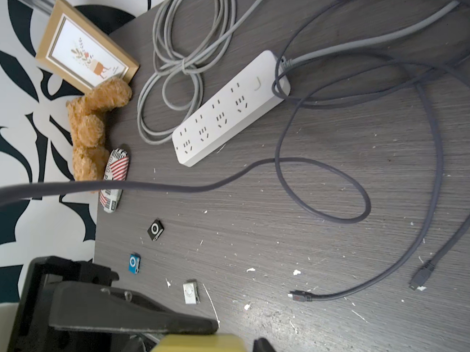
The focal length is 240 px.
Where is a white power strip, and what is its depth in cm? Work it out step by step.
Location: (246, 99)
Edges: (177, 158), (274, 74)
Apparent size = sqrt((274 - 177)^2 + (158 - 74)^2) = 128 px
Actual size: about 21.6 cm
Depth = focal length * actual size / apparent size = 240 * 21.6 / 128 = 40.5 cm
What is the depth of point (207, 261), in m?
0.469
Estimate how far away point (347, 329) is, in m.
0.325
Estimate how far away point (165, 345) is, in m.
0.088
